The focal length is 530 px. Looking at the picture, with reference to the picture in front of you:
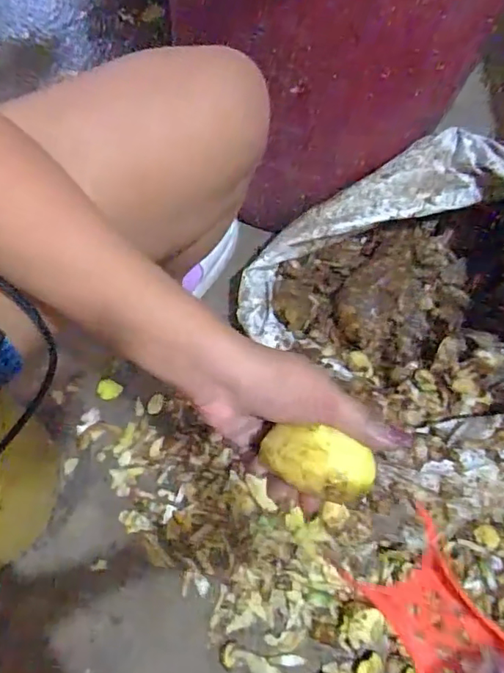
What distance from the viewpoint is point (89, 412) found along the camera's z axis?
0.73 m

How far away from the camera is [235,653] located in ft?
2.13

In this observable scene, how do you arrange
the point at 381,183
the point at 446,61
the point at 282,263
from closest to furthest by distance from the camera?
the point at 446,61 < the point at 381,183 < the point at 282,263

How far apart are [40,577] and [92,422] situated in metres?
0.21

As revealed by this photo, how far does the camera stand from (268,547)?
67.8cm

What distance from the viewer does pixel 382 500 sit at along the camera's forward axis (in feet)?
2.18

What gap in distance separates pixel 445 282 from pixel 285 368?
0.56m

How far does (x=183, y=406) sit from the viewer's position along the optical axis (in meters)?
0.74

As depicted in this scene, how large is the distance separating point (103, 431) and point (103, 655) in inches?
11.13

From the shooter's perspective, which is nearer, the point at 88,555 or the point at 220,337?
the point at 220,337

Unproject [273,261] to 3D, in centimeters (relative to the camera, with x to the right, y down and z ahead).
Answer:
(2.4, -9.9, 72.8)

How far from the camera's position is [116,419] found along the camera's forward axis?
2.400 feet

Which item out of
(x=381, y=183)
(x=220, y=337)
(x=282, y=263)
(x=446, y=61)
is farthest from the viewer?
(x=282, y=263)

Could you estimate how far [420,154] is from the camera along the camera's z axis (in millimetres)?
674

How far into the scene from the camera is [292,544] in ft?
2.22

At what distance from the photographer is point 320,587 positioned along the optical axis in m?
0.66

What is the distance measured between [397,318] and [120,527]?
19.41 inches

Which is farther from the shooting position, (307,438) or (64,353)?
(64,353)

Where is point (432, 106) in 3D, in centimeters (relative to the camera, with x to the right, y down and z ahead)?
(21.3, -27.6, 67.9)

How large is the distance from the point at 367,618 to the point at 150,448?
0.34m

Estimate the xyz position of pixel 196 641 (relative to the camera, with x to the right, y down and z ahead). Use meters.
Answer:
(-0.073, 0.387, 0.650)

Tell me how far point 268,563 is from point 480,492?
0.879 ft

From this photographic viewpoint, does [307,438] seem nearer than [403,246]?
Yes
